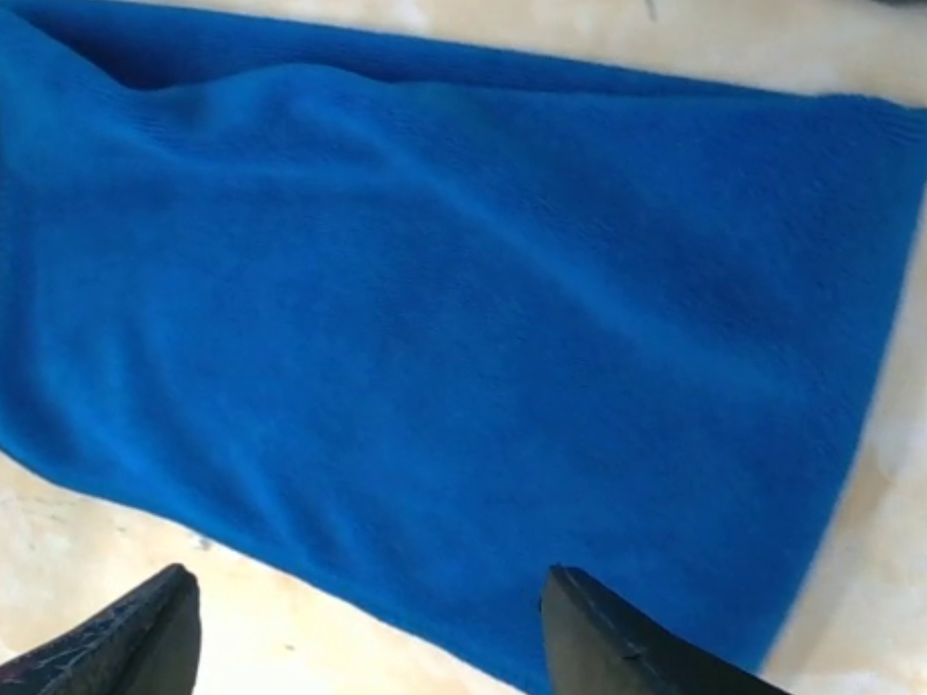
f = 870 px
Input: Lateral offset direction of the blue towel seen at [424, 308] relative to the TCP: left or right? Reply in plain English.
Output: The answer is right.
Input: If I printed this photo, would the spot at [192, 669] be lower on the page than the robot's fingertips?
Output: Yes.
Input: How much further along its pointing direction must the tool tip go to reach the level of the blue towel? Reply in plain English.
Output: About 106 millimeters along the axis.
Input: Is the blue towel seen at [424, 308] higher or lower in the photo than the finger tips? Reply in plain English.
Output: In the photo, the blue towel seen at [424, 308] appears higher than the finger tips.
